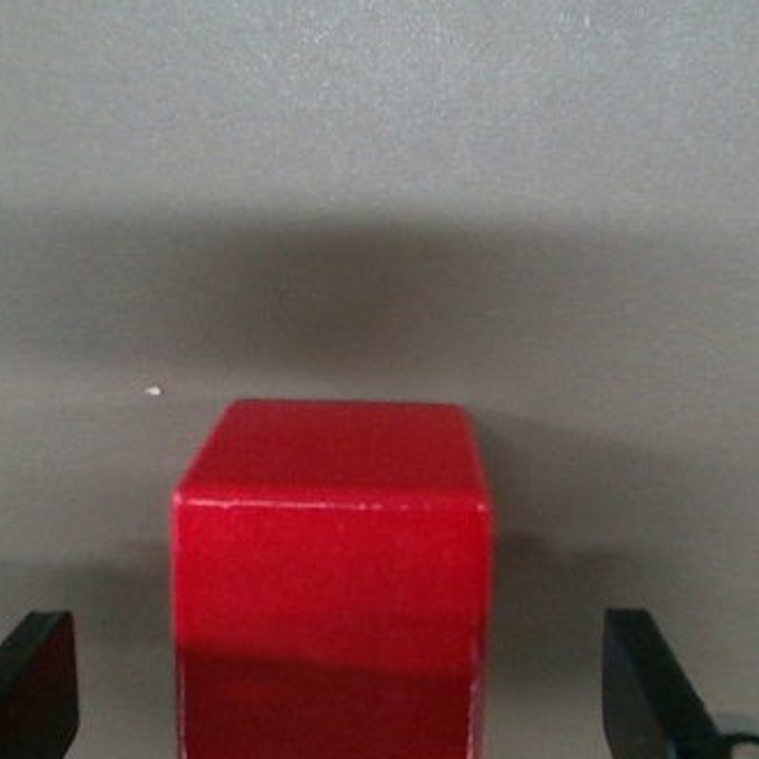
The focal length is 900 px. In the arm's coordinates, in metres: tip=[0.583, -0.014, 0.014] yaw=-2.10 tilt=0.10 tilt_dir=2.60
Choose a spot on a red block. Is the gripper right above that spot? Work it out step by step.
Red block: pixel (328, 584)
Where the gripper would land: (340, 631)
Offset right in the image ≈ 0.000 m
Offset up in the image ≈ 0.022 m
Image right, in the arm's axes = (cos(yaw), sin(yaw)) = (cos(-2.10), sin(-2.10)) = (-0.505, -0.863)
Image up, in the arm's axes = (-sin(yaw), cos(yaw)) = (0.863, -0.505)
Move = offset right × image right + offset up × image up = 0.000 × (-0.505, -0.863) + 0.022 × (0.863, -0.505) = (0.019, -0.011) m
Target = tip + move = (0.583, -0.014) + (0.019, -0.011) = (0.602, -0.025) m
Length of the move = √(0.019² + (-0.011)²) = 0.022 m
Lined up (within 0.02 m)? 0.022 ≥ 0.02, so no
